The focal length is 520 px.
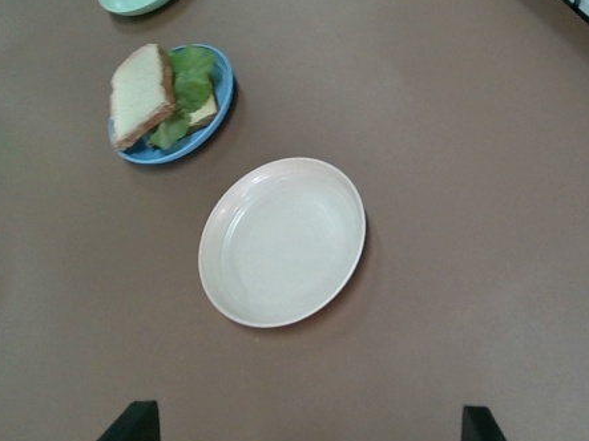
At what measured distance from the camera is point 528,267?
1.506 feet

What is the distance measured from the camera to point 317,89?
665 millimetres

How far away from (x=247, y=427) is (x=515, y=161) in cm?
38.0

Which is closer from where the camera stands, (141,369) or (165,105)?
(141,369)

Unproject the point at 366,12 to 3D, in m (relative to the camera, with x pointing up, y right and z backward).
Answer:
(0.280, 0.097, -0.689)

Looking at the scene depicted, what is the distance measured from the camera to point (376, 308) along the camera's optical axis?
19.87 inches

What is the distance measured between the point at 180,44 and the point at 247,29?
121 millimetres

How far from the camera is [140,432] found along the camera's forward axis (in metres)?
0.140

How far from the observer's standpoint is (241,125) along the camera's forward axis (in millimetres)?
695

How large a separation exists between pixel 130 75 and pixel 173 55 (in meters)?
0.066

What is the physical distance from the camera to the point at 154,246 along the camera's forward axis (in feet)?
2.185

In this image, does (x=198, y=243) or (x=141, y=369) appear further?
(x=198, y=243)

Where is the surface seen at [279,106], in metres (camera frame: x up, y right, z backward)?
(0.148, -0.018, -0.680)

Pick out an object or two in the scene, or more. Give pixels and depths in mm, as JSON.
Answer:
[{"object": "sandwich", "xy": [140, 94], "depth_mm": 718}, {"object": "blue plate", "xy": [216, 122], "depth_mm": 684}]

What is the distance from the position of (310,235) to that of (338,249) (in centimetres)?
4.0

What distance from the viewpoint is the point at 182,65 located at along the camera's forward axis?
74.2 centimetres

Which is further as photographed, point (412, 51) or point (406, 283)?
point (412, 51)

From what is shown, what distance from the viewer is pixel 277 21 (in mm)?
756
